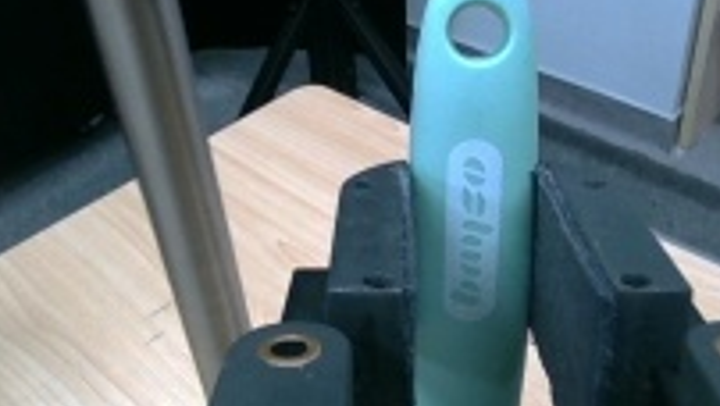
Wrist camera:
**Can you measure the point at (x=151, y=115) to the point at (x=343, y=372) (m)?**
0.117 metres

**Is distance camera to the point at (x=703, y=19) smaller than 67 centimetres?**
nope

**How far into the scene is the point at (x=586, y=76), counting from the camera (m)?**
1.684 metres

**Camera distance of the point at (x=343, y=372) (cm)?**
6.8 centimetres

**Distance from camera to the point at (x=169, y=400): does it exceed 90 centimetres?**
nope

